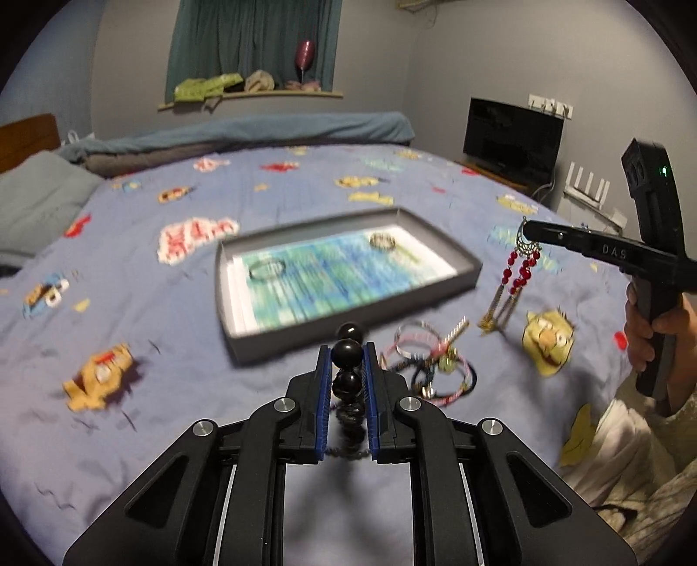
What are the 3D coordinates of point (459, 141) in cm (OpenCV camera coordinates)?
(88.2, -115.8, 176.9)

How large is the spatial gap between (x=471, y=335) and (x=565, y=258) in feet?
1.320

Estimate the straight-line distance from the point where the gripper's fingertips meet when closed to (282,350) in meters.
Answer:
0.117

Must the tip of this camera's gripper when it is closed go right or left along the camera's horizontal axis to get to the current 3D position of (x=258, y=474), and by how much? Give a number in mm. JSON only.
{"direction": "left", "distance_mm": 20}

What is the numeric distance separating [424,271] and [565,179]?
4.832ft

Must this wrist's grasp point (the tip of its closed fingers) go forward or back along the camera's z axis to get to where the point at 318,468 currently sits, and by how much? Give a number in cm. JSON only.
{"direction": "forward", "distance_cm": 2.6}

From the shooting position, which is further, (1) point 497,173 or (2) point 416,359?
(1) point 497,173

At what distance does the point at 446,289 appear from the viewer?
11.43 inches

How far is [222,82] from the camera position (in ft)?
4.892

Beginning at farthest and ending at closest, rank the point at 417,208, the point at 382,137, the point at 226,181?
the point at 382,137
the point at 226,181
the point at 417,208

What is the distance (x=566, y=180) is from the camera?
3.364ft

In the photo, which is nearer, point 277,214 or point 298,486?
point 298,486

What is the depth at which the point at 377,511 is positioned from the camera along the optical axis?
13.3 centimetres

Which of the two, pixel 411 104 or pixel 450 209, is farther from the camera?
pixel 411 104

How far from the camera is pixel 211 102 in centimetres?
156.9

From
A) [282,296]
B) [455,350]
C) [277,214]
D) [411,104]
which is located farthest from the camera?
[411,104]

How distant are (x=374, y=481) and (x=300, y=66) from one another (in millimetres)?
3132

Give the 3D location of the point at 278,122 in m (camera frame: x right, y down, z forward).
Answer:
(-0.327, -0.767, 1.049)

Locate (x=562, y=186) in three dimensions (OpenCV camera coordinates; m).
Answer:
(1.231, -0.584, 1.097)

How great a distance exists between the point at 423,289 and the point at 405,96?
274.5 cm

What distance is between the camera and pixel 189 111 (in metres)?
1.544

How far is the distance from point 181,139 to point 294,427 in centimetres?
125.3

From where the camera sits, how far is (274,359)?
22.5 cm

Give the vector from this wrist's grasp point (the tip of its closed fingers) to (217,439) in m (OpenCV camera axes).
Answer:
(-0.035, 0.006, -0.073)

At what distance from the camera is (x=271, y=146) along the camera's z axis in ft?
3.469

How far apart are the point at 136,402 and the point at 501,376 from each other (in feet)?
1.089

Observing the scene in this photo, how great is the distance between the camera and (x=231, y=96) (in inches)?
64.32
